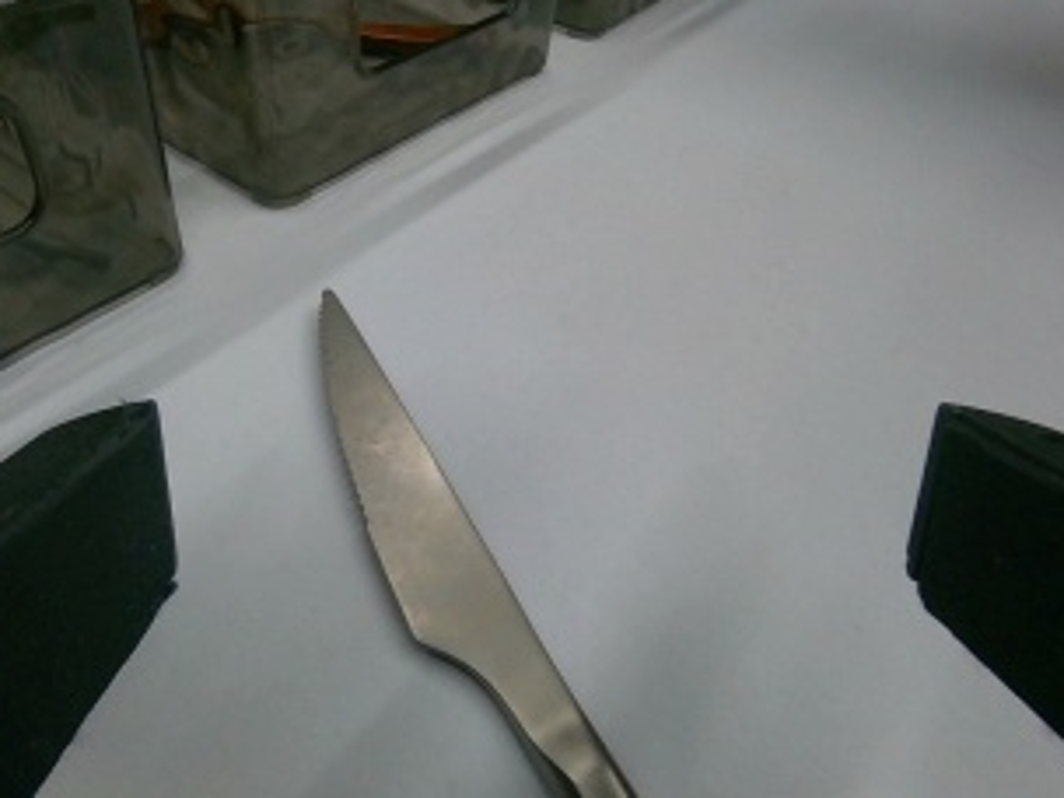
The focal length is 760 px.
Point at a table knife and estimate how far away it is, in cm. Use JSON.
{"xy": [421, 537], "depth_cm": 15.6}
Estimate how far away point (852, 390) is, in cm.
20.1
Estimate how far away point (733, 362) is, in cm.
20.5
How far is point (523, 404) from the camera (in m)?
0.188
